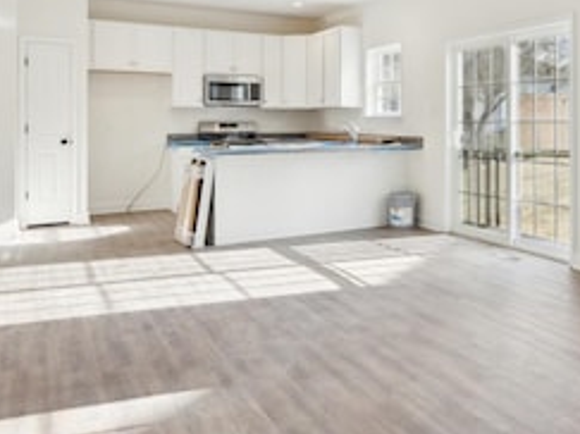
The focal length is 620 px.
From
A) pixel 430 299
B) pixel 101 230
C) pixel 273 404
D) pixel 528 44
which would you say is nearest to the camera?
pixel 273 404

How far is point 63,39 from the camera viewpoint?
7.46 m

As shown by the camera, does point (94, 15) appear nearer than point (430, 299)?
No

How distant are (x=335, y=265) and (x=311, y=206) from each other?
57.7 inches

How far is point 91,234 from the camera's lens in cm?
735

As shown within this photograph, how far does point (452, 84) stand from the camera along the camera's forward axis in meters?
6.06

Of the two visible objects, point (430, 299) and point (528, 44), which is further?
point (528, 44)

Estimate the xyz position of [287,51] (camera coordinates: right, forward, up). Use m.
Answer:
(-0.01, 8.79, 2.32)

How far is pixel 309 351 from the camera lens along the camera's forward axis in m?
3.47

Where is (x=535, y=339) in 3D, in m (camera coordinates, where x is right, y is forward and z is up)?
(1.32, 3.26, -0.67)

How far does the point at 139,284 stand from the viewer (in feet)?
16.9

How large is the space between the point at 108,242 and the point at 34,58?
2.21 m

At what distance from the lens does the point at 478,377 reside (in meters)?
2.89

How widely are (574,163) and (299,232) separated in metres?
3.04

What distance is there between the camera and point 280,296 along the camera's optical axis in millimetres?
4538

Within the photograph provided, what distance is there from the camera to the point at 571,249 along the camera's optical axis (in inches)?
181

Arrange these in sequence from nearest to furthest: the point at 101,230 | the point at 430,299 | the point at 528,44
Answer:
the point at 430,299 < the point at 528,44 < the point at 101,230

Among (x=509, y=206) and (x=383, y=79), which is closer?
(x=509, y=206)

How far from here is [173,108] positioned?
884cm

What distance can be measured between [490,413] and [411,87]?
4.86m

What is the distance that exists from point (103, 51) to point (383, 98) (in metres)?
3.30

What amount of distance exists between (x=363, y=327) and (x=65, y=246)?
387 centimetres

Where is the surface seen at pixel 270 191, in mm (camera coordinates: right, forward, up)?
(-127, 6510, 272)
